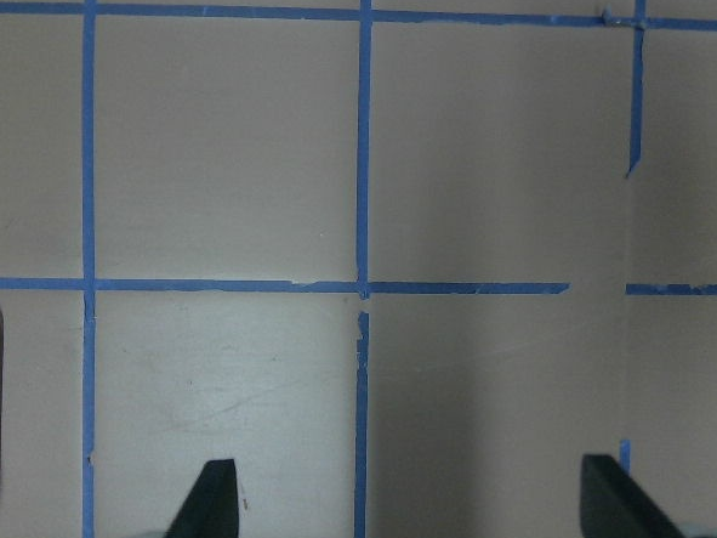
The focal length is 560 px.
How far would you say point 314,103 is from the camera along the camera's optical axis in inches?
19.72

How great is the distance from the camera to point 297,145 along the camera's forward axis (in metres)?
0.50

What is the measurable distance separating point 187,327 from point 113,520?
18.7 cm

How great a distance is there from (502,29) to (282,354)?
13.85 inches

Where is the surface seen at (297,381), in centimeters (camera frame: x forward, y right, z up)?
(50.8, -5.5, -10.2)

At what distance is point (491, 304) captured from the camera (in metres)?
0.51

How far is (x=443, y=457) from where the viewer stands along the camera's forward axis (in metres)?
0.51

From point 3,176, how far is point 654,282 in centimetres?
59.2

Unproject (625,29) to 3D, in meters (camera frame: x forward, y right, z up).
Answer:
(0.505, 0.241, 0.216)

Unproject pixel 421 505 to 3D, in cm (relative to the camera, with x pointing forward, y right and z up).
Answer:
(51.3, 5.8, -21.6)

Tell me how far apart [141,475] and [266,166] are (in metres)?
0.30

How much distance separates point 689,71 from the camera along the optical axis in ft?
1.66

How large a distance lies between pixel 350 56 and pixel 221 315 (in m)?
0.26

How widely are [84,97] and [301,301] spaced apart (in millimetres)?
262

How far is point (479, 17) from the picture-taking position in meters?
0.50

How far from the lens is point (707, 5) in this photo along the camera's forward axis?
50.6 centimetres

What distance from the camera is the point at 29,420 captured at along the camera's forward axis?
1.652 ft

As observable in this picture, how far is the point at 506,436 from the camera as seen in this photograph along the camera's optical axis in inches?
20.20
